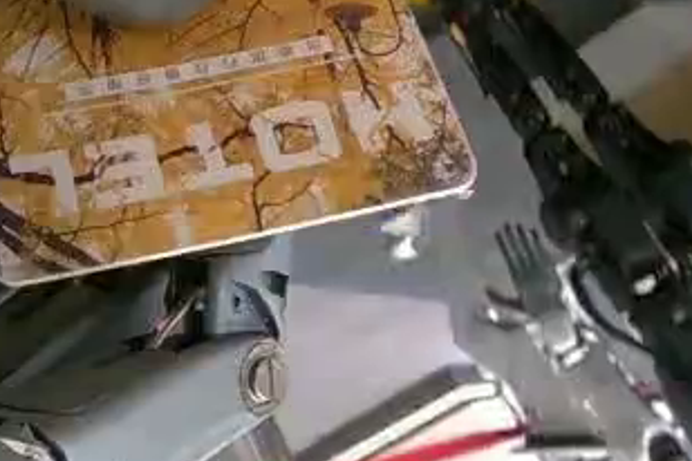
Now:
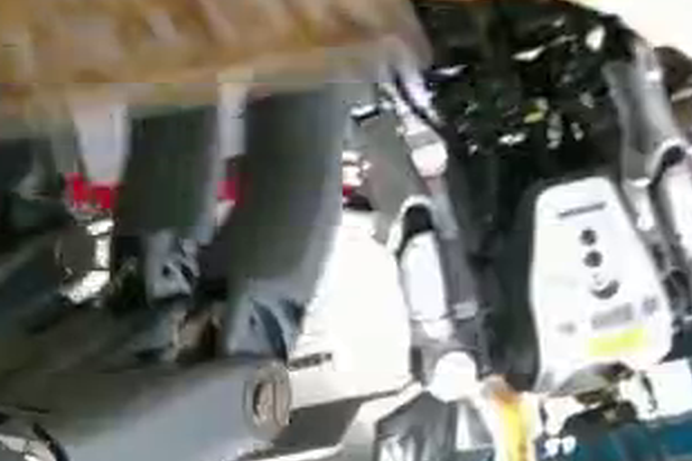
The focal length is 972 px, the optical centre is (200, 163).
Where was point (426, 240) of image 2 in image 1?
out of view
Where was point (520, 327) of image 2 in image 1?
out of view
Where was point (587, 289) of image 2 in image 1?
out of view
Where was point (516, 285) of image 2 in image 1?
out of view
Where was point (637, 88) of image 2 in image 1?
out of view
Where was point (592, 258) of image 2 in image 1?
out of view
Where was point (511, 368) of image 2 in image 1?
out of view
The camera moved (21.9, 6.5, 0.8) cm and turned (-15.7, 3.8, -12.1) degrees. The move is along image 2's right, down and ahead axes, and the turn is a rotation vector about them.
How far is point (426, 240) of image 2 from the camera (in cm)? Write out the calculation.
In image 1: out of view, so can't triangulate
Depth ≈ 188.4 cm
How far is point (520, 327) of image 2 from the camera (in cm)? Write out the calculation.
In image 1: out of view, so can't triangulate
Depth ≈ 184.6 cm
